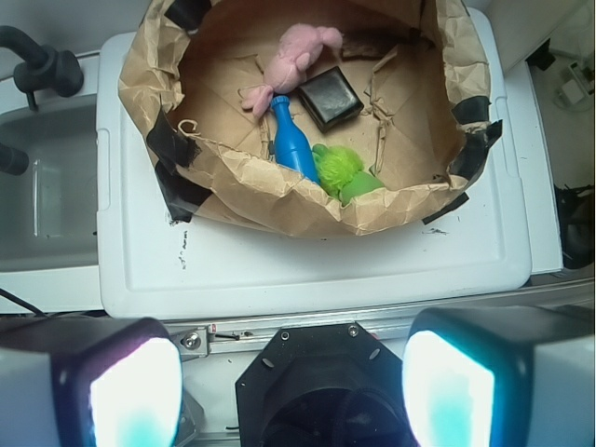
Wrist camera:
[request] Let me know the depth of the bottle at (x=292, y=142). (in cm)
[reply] ~27.6 centimetres
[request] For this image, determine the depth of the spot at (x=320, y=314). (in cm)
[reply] ~30.6 centimetres
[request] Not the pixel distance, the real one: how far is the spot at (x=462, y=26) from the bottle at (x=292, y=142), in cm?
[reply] ~15.2 centimetres
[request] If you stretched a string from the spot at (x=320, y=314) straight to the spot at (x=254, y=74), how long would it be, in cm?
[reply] ~25.2 centimetres
